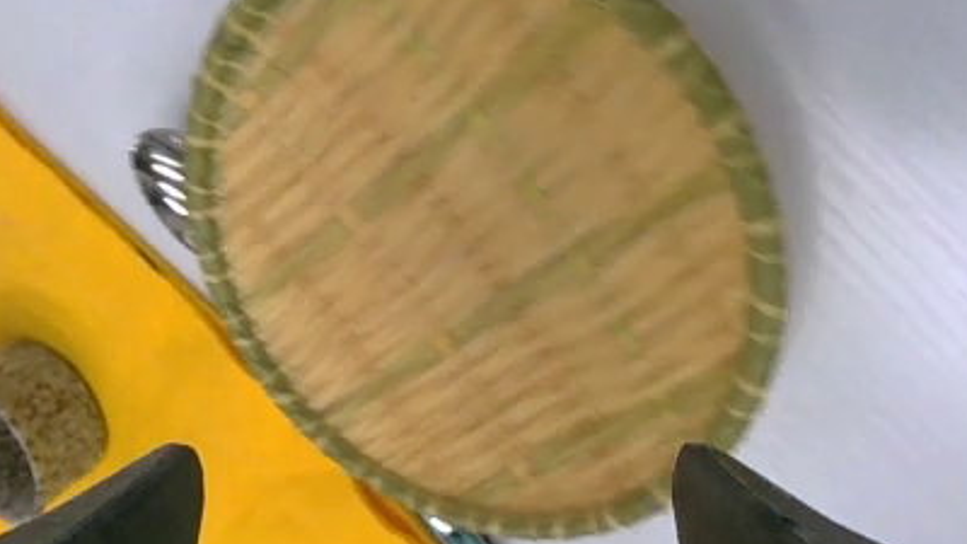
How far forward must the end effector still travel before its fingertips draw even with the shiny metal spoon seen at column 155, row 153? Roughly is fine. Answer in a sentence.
The fingertips would draw even with the shiny metal spoon seen at column 155, row 153 after a forward move of 15 cm.

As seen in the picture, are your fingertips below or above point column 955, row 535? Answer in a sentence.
The fingertips appear above point column 955, row 535 in the picture.

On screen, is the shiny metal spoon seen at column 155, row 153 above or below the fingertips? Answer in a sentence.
In the picture, the shiny metal spoon seen at column 155, row 153 is above the fingertips.

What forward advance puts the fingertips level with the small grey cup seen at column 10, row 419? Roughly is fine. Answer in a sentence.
Moving straight along its axis, the tool tip reaches the level of the small grey cup seen at column 10, row 419 after 13 cm.

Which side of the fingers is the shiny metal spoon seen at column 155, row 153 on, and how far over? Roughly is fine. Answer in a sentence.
The horizontal offset in the image from the tool tip to the shiny metal spoon seen at column 155, row 153 is 9 cm to the left.

